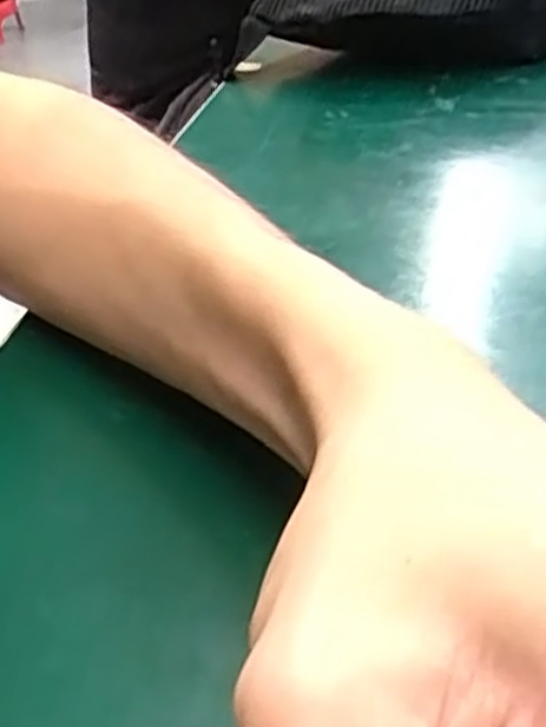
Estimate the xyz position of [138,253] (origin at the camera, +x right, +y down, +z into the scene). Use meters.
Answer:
(-0.037, -0.030, 0.233)

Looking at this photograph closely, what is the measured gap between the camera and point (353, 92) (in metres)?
0.526

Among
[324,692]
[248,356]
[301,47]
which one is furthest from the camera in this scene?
[301,47]

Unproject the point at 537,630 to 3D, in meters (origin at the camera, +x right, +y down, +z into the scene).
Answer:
(0.033, 0.033, 0.104)

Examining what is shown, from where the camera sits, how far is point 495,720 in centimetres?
10.5

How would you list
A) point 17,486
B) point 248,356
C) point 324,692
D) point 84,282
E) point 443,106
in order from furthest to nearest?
point 443,106 > point 84,282 > point 17,486 > point 248,356 > point 324,692

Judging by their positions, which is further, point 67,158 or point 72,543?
point 67,158

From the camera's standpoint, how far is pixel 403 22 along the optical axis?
0.509m

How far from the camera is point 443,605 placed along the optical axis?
0.112 m

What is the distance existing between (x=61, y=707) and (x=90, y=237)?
5.39 inches

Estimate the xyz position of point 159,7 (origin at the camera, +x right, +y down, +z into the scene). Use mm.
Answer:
(-134, -408, 1012)

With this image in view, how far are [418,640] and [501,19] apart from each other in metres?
0.483

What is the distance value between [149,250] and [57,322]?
75mm

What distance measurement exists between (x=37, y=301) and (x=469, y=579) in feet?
0.701

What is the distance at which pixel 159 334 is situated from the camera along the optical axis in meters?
0.228

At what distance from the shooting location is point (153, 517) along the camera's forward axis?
0.215 metres

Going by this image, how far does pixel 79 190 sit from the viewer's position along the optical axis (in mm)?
259

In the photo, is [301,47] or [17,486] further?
[301,47]

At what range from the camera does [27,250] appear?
0.896 ft

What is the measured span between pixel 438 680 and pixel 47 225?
20.3 cm

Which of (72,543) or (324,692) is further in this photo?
(72,543)

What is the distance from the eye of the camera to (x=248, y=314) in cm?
19.4

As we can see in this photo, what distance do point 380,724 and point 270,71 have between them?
543mm
